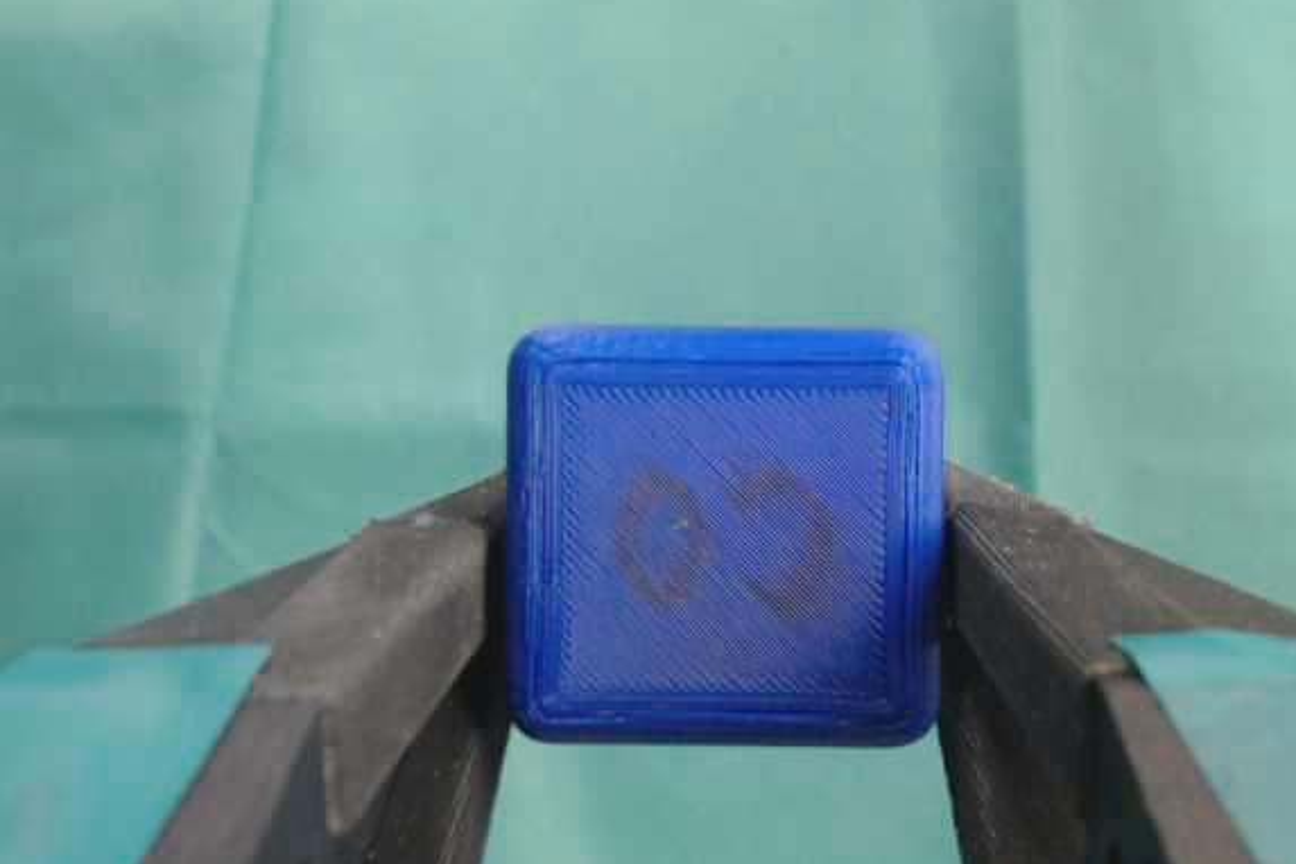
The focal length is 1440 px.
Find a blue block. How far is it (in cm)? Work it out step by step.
Location: (727, 503)
Opposite edges: (510, 533), (942, 538)
Apparent size = sqrt((942 - 510)**2 + (538 - 533)**2) = 432 px
Actual size ~ 4.2 cm
Distance from the camera = focal length * actual size / apparent size = 1440 * 4.2 / 432 = 14.0 cm
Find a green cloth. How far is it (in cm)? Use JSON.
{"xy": [1118, 152], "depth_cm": 45.0}
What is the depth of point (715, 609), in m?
0.138
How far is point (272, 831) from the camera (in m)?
0.088
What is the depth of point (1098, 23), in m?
0.461
